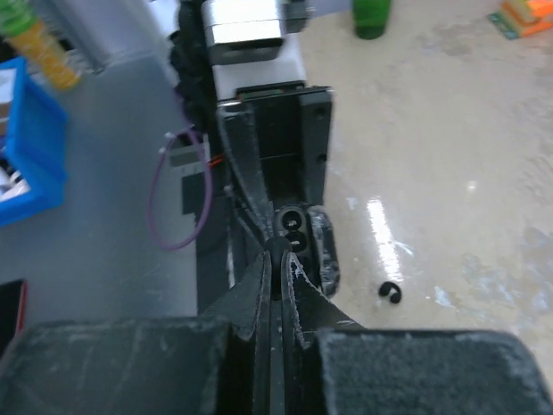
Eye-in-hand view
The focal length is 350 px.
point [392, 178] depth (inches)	18.7
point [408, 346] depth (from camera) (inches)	1.2
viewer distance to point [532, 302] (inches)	14.7
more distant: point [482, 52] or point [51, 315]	point [482, 52]
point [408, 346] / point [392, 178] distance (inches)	18.5
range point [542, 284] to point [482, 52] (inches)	14.8
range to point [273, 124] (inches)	9.5
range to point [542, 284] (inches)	15.0
